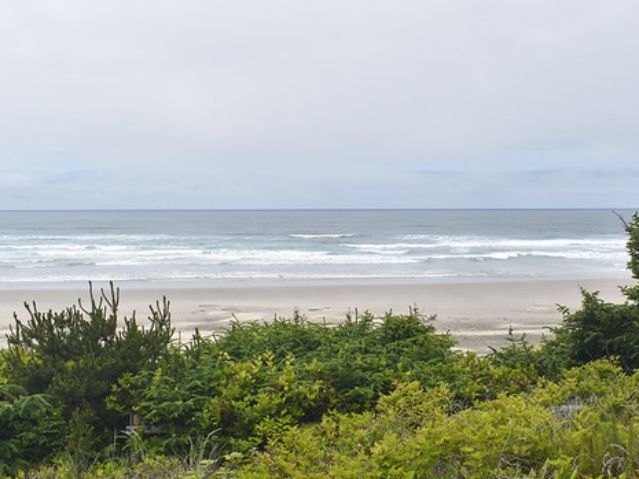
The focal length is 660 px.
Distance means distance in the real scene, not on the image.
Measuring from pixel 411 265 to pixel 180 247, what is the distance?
2272cm

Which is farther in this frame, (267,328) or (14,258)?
(14,258)

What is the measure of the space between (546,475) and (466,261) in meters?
36.8

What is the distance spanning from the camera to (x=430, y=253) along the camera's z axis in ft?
153

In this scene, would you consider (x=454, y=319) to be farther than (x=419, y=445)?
Yes

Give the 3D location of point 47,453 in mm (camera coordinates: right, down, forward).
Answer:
(-2425, 1936, 6484)

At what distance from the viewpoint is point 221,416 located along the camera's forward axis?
6.73 metres

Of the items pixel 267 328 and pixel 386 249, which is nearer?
pixel 267 328

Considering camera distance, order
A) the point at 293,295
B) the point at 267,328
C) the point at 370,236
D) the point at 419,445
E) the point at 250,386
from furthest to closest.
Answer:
the point at 370,236
the point at 293,295
the point at 267,328
the point at 250,386
the point at 419,445

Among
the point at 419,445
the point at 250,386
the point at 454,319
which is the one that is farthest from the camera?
the point at 454,319

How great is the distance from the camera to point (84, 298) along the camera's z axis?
26728mm

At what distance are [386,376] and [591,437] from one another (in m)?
3.37

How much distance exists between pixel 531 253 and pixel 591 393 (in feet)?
136

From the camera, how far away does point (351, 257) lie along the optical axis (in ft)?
144

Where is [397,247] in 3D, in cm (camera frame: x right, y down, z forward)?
(623, 67, 5216)

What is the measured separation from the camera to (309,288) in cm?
2742

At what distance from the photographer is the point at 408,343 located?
829 centimetres

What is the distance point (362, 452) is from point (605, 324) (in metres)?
4.69

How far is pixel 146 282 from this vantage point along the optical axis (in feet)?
104

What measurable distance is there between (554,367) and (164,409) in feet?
15.1

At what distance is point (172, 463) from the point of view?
585cm

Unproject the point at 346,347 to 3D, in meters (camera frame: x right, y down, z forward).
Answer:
(0.34, 1.29, 7.99)

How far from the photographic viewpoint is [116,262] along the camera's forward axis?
4221 centimetres
